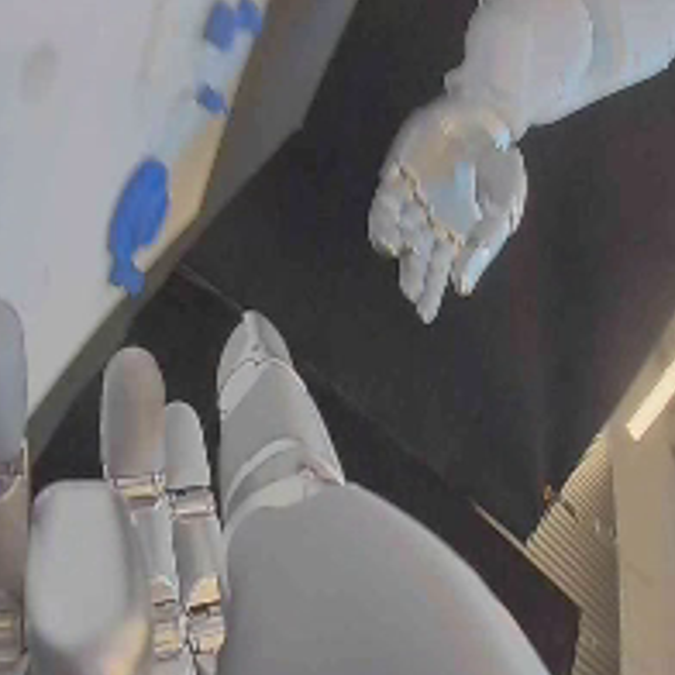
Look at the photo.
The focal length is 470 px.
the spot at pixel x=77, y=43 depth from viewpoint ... 6.8 in
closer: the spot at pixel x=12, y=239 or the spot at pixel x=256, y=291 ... The spot at pixel x=12, y=239
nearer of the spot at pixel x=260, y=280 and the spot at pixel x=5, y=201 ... The spot at pixel x=5, y=201
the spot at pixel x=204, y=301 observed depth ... 40.5 in
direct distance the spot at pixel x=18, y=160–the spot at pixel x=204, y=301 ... 34.4 in
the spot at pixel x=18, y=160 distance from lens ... 6.7 in
